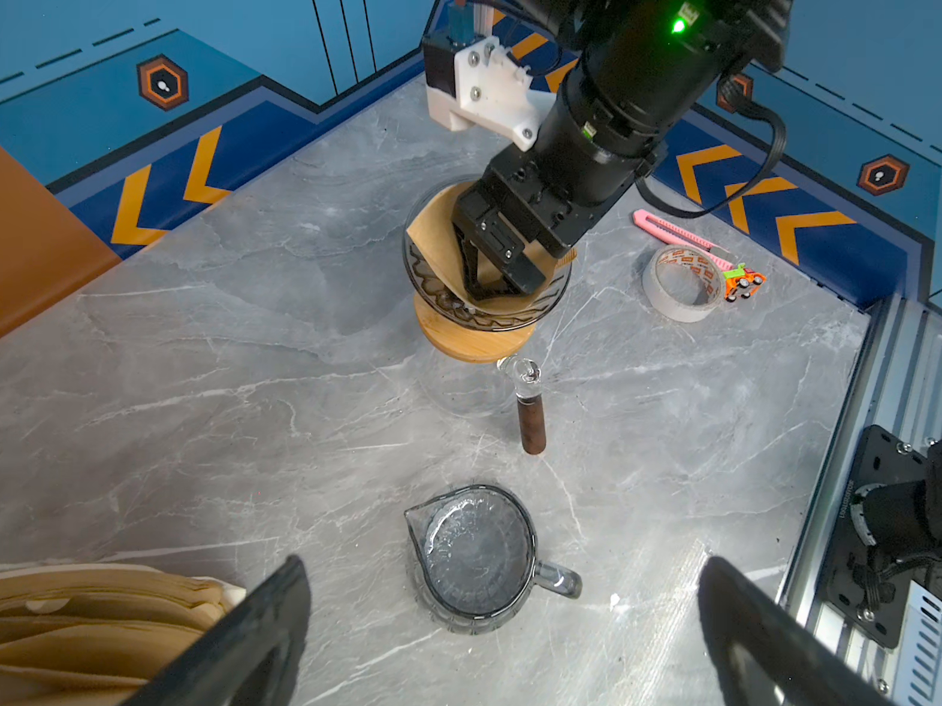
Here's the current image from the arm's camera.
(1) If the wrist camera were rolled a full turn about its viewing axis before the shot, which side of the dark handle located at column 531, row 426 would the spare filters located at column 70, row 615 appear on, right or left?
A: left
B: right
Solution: A
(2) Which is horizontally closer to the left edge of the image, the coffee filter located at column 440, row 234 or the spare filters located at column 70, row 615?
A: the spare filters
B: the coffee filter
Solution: A
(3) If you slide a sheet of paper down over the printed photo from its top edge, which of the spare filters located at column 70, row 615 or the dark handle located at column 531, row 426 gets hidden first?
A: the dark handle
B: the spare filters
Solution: A
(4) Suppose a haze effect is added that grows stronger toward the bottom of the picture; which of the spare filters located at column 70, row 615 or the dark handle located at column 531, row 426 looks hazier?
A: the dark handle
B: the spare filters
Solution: B
